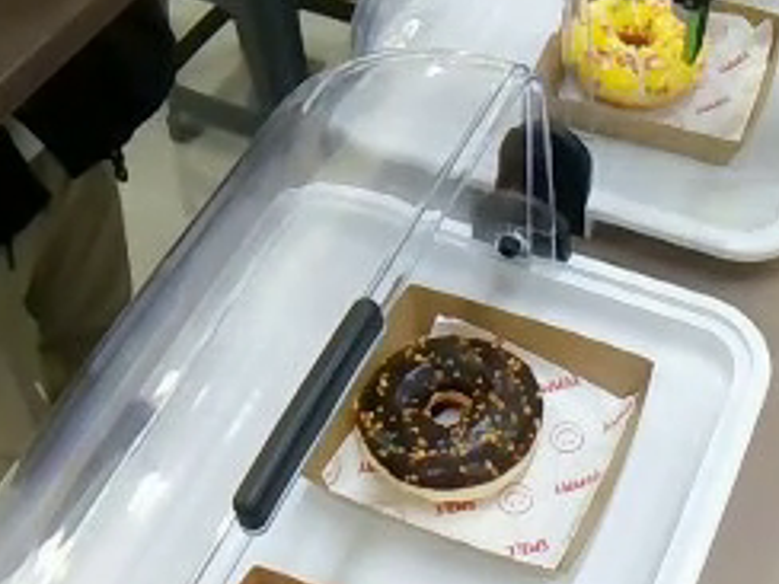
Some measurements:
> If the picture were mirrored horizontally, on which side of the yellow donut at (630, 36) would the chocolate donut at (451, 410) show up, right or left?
Right
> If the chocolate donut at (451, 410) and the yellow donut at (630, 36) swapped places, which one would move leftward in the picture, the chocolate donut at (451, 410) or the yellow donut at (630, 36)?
The yellow donut
